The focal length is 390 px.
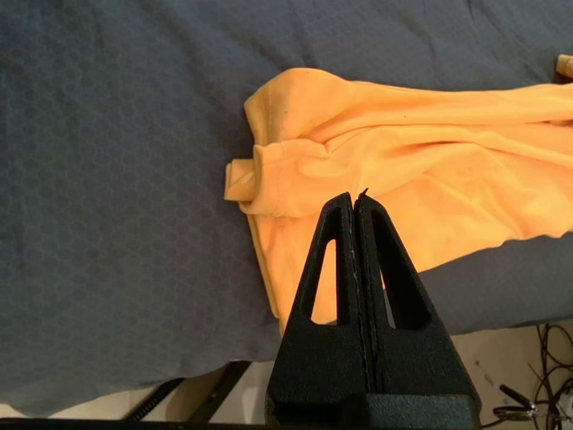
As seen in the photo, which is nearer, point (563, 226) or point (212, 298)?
point (212, 298)

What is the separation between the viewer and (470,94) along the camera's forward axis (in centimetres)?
31.6

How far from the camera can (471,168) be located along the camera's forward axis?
29.1 centimetres

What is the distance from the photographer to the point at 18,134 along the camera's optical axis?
203mm

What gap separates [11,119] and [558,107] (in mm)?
425

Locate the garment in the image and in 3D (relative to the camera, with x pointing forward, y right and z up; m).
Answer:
(473, 162), at (0.290, 0.144, 0.041)

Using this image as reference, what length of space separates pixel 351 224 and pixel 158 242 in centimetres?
14.2

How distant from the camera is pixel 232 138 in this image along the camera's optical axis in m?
0.237

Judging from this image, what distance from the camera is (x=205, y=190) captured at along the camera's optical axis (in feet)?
0.748

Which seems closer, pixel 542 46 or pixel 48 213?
pixel 48 213

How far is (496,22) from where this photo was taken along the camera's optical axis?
1.230 feet

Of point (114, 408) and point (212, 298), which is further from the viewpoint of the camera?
point (114, 408)

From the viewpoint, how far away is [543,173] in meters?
0.334

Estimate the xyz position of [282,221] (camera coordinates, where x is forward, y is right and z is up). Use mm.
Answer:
(236, -3, -4)

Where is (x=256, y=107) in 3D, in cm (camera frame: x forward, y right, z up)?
(23.3, -1.7, 6.3)

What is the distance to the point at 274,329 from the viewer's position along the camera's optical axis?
26.8 cm

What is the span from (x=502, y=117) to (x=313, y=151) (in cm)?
19.6

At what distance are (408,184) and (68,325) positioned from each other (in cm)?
22.7
